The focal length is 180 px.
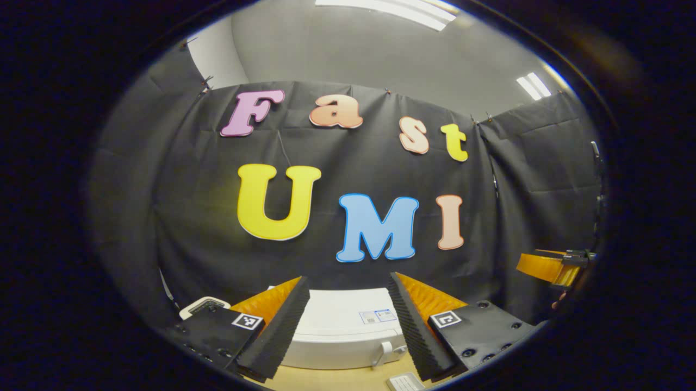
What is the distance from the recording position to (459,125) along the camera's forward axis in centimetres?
91.8

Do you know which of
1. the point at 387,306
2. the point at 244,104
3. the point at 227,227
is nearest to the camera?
the point at 387,306

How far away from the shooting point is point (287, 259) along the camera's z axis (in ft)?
2.033

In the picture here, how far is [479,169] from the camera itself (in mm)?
865

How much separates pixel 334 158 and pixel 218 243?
2.121 feet

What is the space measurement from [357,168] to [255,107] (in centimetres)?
65.2

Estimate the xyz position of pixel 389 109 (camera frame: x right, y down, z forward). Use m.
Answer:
(0.231, -0.567, 0.832)

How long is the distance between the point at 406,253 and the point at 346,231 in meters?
0.306

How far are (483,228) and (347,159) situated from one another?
35.46 inches

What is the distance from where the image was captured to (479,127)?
0.922 metres

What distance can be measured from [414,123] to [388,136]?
0.223m

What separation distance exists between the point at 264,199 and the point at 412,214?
641 mm

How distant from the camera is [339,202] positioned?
0.699 metres

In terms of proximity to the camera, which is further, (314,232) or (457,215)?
(457,215)

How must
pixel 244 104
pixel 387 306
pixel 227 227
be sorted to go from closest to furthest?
pixel 387 306 → pixel 227 227 → pixel 244 104

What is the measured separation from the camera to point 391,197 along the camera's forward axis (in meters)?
0.748

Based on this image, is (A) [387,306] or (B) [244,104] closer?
(A) [387,306]

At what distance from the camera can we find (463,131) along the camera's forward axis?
0.912 meters

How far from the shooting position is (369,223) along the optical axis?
71.4 cm

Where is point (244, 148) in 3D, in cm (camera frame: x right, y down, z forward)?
(-46.2, -25.7, 64.4)

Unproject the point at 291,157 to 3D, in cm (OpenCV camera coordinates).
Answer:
(-24.1, -20.0, 68.8)

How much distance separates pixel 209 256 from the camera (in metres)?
0.518

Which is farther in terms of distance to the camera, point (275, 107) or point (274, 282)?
point (275, 107)
